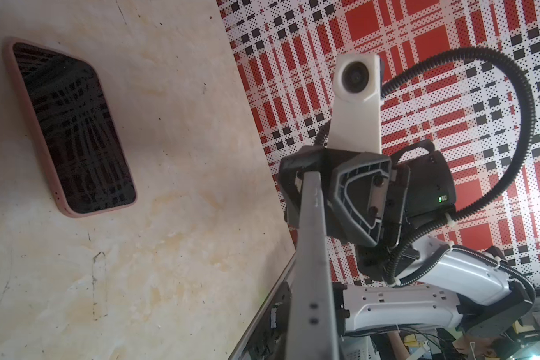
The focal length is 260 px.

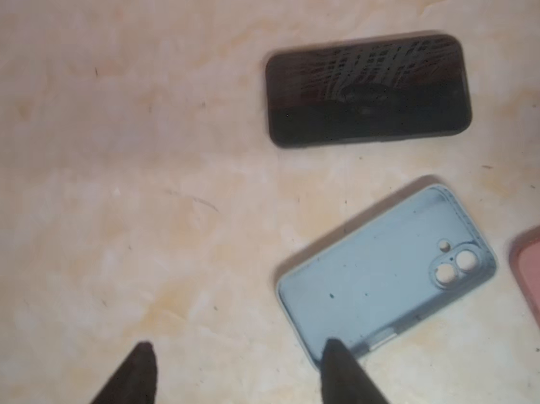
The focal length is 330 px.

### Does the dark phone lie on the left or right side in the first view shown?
left

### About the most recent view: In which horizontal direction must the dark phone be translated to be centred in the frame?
left

